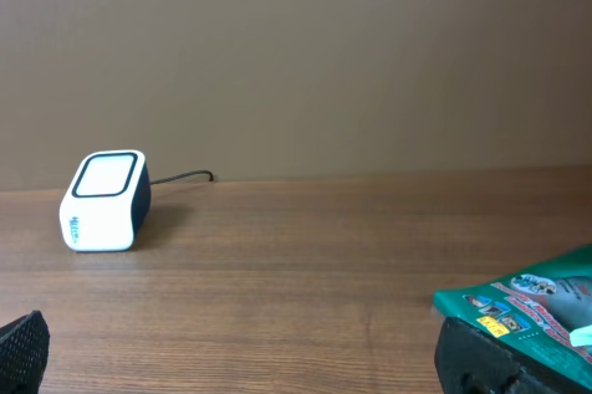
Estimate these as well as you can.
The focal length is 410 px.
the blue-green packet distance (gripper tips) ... 0.35 m
